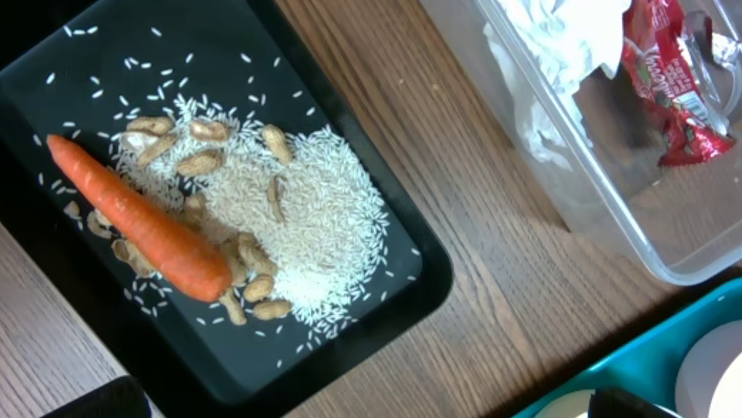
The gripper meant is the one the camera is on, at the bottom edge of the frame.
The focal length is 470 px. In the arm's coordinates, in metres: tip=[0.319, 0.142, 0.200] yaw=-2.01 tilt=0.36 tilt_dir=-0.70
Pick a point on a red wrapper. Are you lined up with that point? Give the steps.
Red wrapper: pixel (655, 59)
Going straight down, the gripper lands at: (339, 258)
Gap right in the image ≈ 0.172 m
Gap up in the image ≈ 0.117 m
Image right, in the arm's axes = (cos(yaw), sin(yaw)) = (cos(-2.01), sin(-2.01)) = (-0.425, -0.905)
Image up, in the arm's axes = (-sin(yaw), cos(yaw)) = (0.905, -0.425)
Move = gap right × image right + gap up × image up = 0.172 × (-0.425, -0.905) + 0.117 × (0.905, -0.425) = (0.033, -0.205) m
Target = tip + move = (0.319, 0.142) + (0.033, -0.205) = (0.352, -0.063) m
Distance to move = √(0.033² + (-0.205)²) = 0.208 m
Lined up (within 0.02 m)? 0.208 ≥ 0.02, so no
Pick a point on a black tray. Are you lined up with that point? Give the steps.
Black tray: pixel (217, 411)
Going straight down, the gripper lands at: (339, 258)
Gap right in the image ≈ -0.079 m
Gap up in the image ≈ -0.101 m
Image right, in the arm's axes = (cos(yaw), sin(yaw)) = (cos(-2.01), sin(-2.01)) = (-0.425, -0.905)
Image up, in the arm's axes = (-sin(yaw), cos(yaw)) = (0.905, -0.425)
Move = gap right × image right + gap up × image up = -0.079 × (-0.425, -0.905) + (-0.101) × (0.905, -0.425) = (-0.058, 0.114) m
Target = tip + move = (0.319, 0.142) + (-0.058, 0.114) = (0.261, 0.256) m
Distance to move = √((-0.058)² + 0.114²) = 0.128 m
Lined up (within 0.02 m)? 0.128 ≥ 0.02, so no
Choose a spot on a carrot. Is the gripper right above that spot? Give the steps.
Carrot: pixel (176, 250)
Going straight down, the gripper lands at: (339, 258)
Gap right in the image ≈ -0.093 m
Gap up in the image ≈ 0.009 m
Image right, in the arm's axes = (cos(yaw), sin(yaw)) = (cos(-2.01), sin(-2.01)) = (-0.425, -0.905)
Image up, in the arm's axes = (-sin(yaw), cos(yaw)) = (0.905, -0.425)
Move = gap right × image right + gap up × image up = -0.093 × (-0.425, -0.905) + 0.009 × (0.905, -0.425) = (0.048, 0.080) m
Target = tip + move = (0.319, 0.142) + (0.048, 0.080) = (0.367, 0.222) m
Distance to move = √(0.048² + 0.080²) = 0.093 m
Lined up (within 0.02 m)? 0.093 ≥ 0.02, so no
